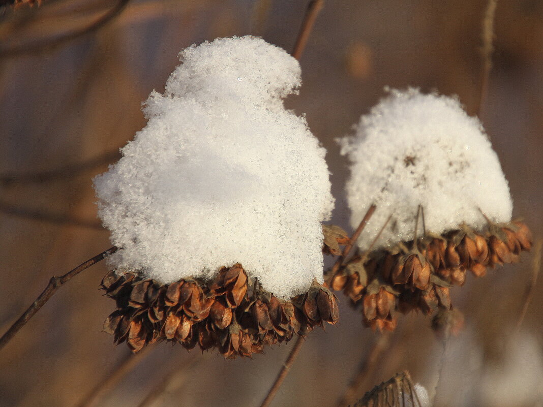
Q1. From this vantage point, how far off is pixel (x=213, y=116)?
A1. 11.4 cm

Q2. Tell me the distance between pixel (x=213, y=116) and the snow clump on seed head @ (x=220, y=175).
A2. 1.3 cm

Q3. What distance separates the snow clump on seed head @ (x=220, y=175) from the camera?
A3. 10.8 cm

